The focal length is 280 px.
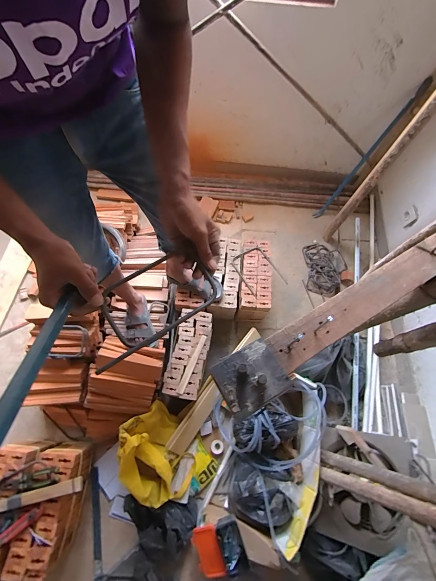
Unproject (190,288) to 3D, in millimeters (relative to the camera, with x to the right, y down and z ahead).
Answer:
(-120, -10, 1197)

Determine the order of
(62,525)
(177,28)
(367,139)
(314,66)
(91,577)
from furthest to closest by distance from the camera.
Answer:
(367,139)
(314,66)
(91,577)
(62,525)
(177,28)

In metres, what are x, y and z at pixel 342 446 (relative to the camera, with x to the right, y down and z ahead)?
(0.486, 0.608, 1.114)

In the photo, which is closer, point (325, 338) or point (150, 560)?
point (325, 338)

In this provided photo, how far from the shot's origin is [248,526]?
3.157 feet

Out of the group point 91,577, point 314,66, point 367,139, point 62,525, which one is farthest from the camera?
point 367,139

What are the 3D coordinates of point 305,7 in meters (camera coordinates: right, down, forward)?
(0.333, -1.081, 1.014)

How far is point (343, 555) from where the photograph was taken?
3.145 feet

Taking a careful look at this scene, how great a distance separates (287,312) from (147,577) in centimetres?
114.8

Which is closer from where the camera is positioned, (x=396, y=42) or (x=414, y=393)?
(x=396, y=42)

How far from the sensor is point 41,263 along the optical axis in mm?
365

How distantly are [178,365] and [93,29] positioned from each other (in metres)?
1.011

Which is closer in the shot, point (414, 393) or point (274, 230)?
point (414, 393)

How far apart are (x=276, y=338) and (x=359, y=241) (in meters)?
1.319

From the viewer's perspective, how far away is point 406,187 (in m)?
1.380

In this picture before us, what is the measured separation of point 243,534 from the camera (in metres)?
0.957

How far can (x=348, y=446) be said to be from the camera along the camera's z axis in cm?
112.4

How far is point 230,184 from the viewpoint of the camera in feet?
5.460

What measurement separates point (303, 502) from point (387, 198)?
58.96 inches

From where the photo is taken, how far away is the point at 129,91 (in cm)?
45.5

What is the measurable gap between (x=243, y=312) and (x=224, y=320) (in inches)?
6.69

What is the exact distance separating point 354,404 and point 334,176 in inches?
49.57

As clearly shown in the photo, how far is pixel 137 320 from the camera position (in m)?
1.122
